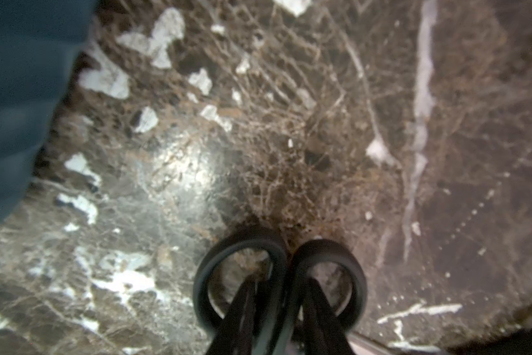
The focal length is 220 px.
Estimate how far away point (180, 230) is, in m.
0.09
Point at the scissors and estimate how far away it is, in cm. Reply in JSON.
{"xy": [261, 335], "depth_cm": 9.3}
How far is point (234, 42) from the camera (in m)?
0.07
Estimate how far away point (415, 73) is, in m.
0.07
